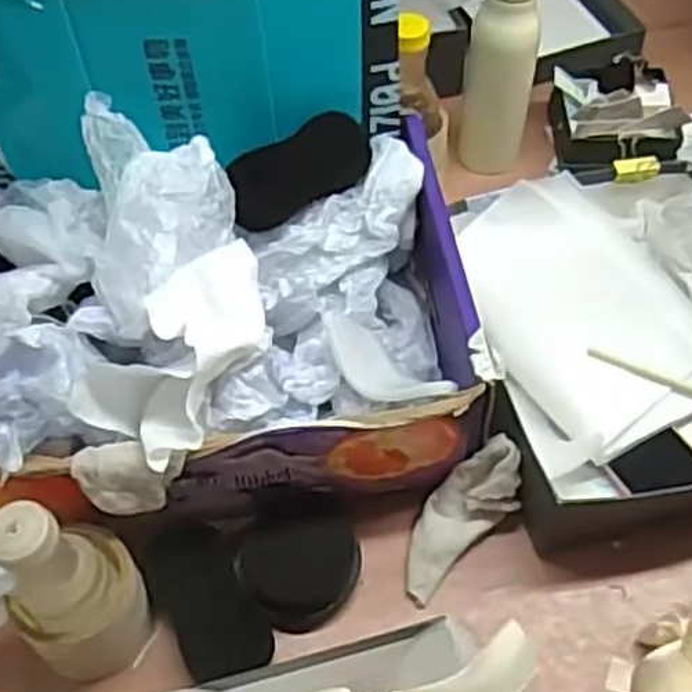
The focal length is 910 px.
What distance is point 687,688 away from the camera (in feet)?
1.899

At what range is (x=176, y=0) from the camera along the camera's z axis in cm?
67.3

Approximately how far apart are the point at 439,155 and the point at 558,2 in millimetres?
330

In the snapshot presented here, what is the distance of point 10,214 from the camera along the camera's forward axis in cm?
73.8

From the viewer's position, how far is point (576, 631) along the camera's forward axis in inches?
26.91

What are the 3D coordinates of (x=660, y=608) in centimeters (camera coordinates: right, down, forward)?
(23.9, 19.9, 68.5)

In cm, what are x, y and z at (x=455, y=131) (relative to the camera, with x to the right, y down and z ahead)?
(11.5, -22.5, 94.4)

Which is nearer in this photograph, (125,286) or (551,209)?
(125,286)

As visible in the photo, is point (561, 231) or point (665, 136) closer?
point (561, 231)

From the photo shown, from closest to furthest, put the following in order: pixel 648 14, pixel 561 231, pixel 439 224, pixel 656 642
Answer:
pixel 656 642, pixel 439 224, pixel 561 231, pixel 648 14

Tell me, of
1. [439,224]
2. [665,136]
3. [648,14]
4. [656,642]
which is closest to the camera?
[656,642]

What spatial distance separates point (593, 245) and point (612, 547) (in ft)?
0.859

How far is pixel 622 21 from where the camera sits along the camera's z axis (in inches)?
42.15

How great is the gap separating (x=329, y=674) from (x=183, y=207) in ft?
1.149

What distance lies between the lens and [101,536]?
654mm

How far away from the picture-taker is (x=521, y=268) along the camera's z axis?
0.802m

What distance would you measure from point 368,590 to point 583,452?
205 millimetres

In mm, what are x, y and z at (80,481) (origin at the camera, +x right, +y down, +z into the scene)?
(-179, 91, 622)

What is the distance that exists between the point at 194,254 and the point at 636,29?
65.3cm

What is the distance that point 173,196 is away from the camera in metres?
0.689

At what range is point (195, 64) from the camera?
28.01 inches

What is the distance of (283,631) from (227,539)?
0.084m

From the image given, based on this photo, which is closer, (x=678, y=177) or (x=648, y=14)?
(x=678, y=177)
